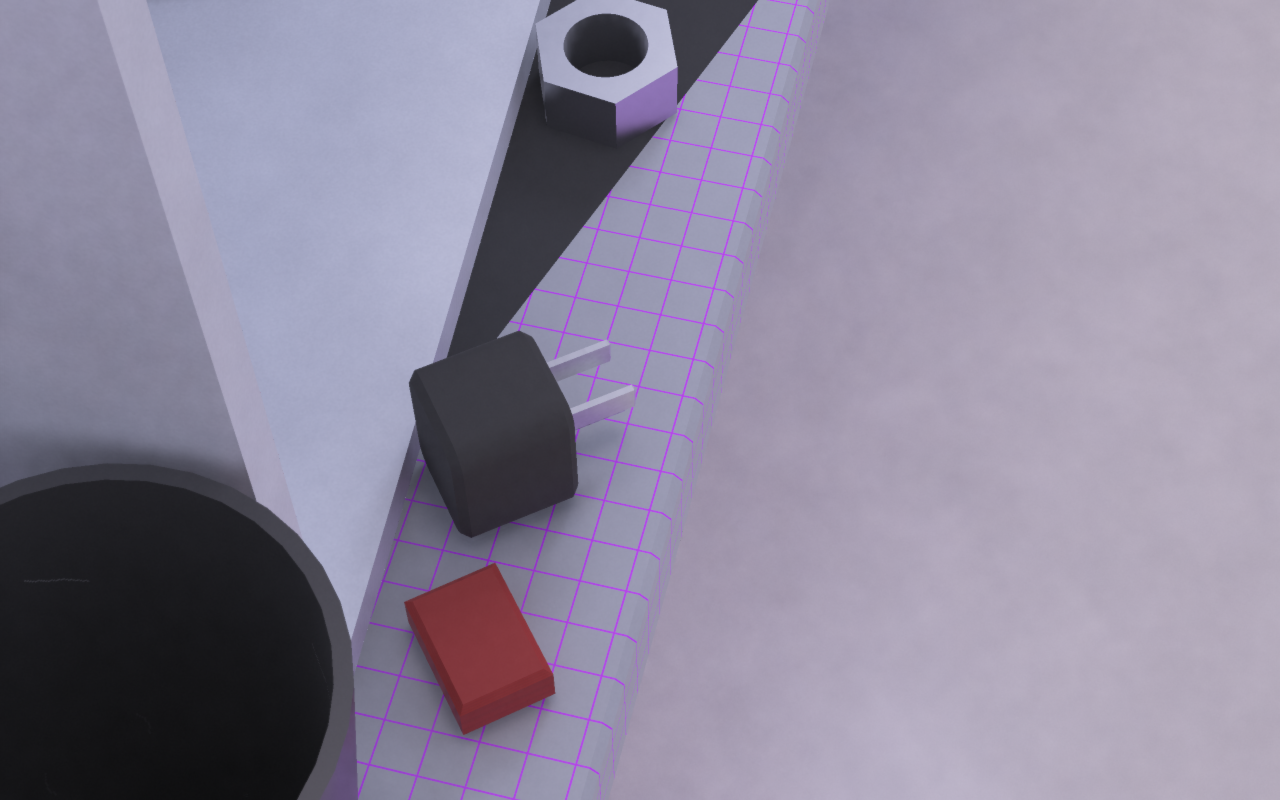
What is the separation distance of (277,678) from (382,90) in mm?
189

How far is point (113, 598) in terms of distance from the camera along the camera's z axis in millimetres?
360

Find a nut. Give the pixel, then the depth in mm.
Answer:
[607,98], 503 mm

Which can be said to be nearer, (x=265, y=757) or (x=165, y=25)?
(x=265, y=757)

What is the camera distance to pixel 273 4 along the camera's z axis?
1.733 feet

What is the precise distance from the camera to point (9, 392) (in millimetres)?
334

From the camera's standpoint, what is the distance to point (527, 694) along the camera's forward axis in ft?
1.42

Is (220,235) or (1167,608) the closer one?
(220,235)

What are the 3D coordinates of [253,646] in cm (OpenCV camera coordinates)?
(-6.6, 4.2, 36.5)

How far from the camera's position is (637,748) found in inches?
53.34

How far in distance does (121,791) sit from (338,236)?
144mm

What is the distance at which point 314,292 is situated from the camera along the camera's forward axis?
18.93 inches

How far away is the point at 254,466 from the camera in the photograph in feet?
1.13

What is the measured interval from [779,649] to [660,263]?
91.8 centimetres

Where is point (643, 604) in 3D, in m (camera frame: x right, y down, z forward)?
(0.001, 0.043, 0.452)

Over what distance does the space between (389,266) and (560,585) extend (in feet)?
0.28

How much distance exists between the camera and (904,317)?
5.030 ft

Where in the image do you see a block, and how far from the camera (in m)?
(480, 648), 0.432 m
